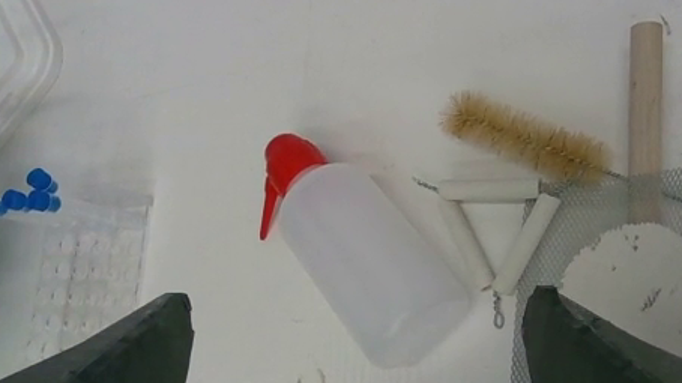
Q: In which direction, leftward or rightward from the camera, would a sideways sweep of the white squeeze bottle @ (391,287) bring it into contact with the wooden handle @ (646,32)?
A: rightward
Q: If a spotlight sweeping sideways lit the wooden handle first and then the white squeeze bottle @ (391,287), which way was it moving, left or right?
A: left
